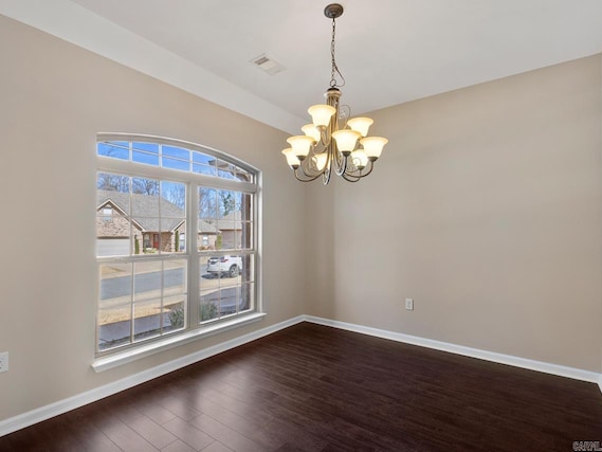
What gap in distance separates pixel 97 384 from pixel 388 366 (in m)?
2.58

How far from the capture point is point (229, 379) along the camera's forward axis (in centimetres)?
276

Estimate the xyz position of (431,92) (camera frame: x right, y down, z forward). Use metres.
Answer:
(1.48, -1.53, 3.62)

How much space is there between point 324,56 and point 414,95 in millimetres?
1378

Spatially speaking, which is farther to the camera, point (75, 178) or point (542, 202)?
point (542, 202)

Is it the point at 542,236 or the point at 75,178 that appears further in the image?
the point at 542,236

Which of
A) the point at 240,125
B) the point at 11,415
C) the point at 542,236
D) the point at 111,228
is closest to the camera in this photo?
the point at 11,415

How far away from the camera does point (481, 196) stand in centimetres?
337

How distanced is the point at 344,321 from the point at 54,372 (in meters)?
3.22

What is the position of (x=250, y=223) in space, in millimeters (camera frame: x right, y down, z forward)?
(-662, -26, 3969)

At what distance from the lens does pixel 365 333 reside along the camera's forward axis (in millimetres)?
4096

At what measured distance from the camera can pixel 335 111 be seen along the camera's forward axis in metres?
2.30

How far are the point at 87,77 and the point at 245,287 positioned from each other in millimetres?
2679

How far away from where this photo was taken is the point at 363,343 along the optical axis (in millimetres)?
3751

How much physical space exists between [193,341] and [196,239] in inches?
40.7

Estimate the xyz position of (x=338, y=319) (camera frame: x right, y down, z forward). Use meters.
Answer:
(0.51, 1.31, 4.37)

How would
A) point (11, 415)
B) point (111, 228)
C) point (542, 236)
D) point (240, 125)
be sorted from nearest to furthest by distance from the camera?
point (11, 415) < point (111, 228) < point (542, 236) < point (240, 125)

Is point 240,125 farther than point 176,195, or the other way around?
point 240,125

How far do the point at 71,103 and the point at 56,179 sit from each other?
590 millimetres

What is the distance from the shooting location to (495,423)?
7.28 ft

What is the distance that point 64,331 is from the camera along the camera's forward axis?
86.5 inches

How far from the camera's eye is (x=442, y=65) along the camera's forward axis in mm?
3041

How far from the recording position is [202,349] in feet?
10.5
